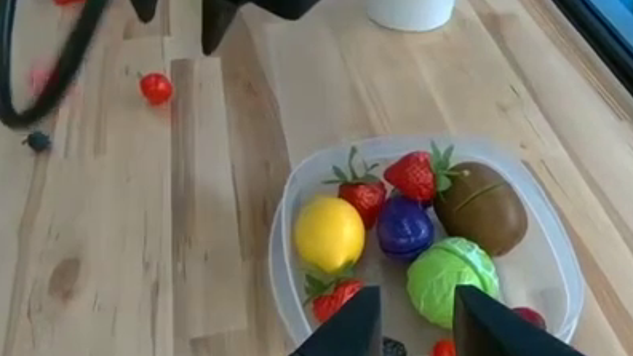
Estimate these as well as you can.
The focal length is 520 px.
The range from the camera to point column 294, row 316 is 315mm.
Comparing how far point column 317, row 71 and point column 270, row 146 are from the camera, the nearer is point column 270, row 146.
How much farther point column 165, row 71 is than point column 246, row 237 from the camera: 127mm.
